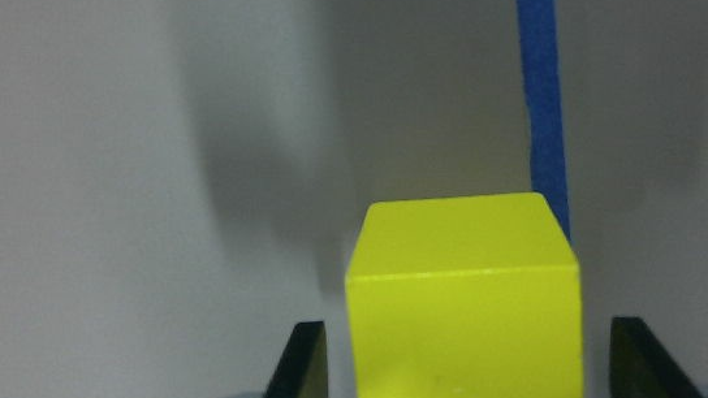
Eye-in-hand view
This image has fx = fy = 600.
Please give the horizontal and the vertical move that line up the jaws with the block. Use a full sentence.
The in-plane displacement between the gripper axis and the block amounts to 0.3 cm left and 2.6 cm up.
